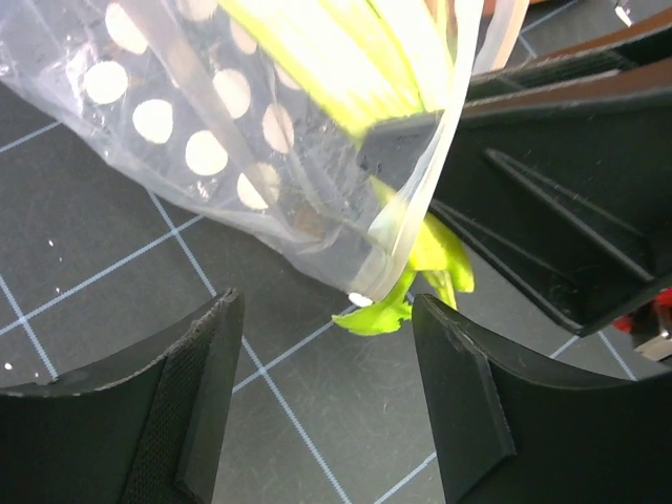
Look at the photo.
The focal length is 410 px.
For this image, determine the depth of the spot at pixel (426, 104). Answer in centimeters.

11.2 centimeters

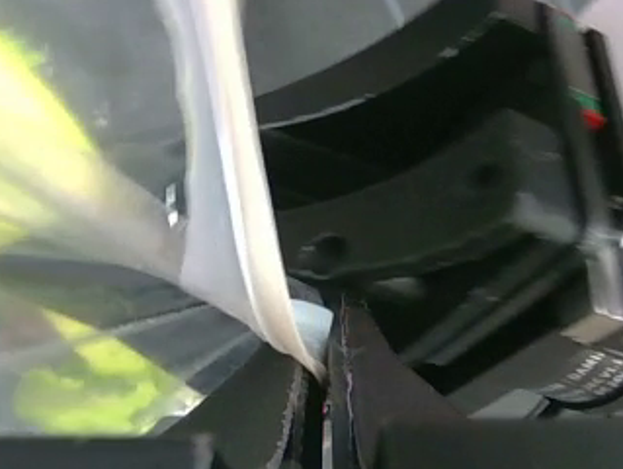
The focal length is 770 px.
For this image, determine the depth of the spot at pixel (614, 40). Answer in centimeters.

14.0 centimeters

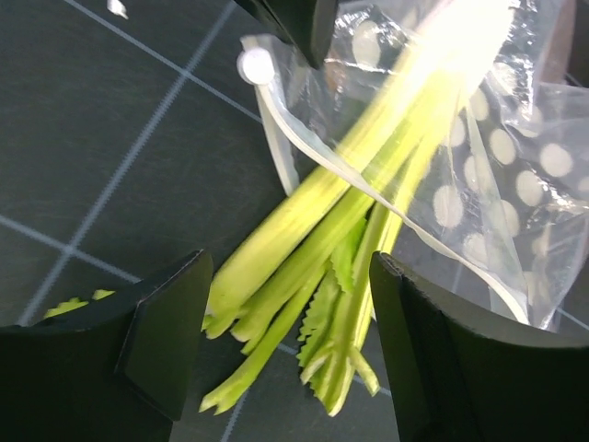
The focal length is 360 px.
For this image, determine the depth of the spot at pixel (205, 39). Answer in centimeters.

20.2 centimeters

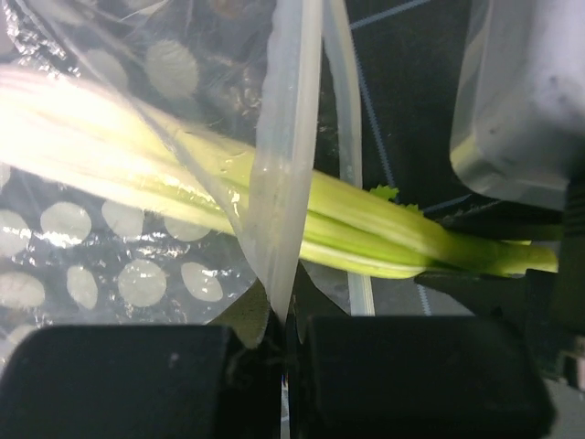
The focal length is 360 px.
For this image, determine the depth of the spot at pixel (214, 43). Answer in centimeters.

19.0 centimeters

